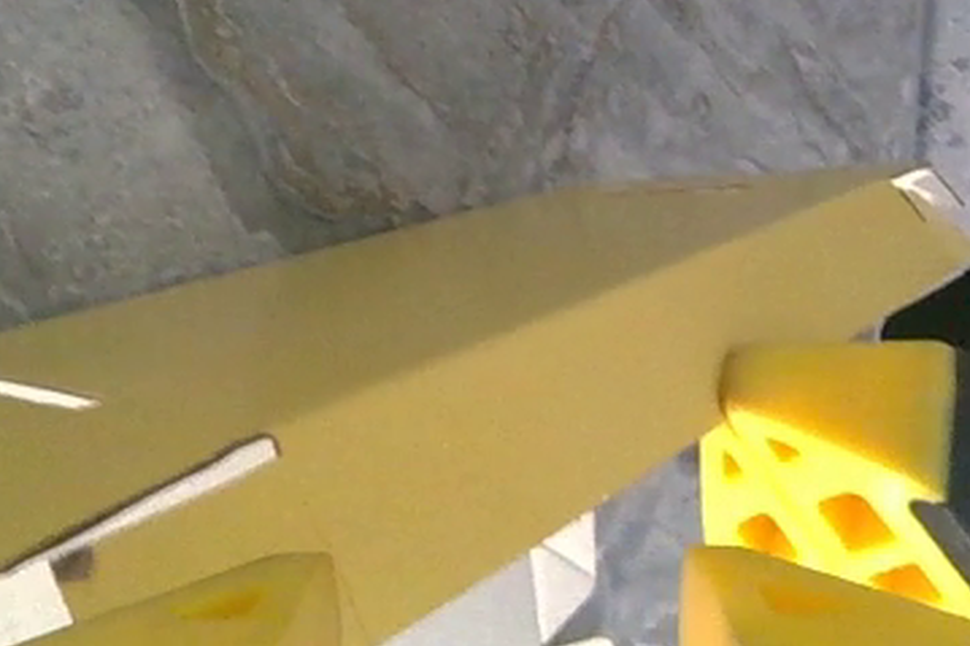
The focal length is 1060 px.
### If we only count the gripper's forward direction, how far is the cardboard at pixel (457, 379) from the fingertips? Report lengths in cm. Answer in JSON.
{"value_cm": 5.8}

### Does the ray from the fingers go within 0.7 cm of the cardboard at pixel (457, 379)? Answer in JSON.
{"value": false}

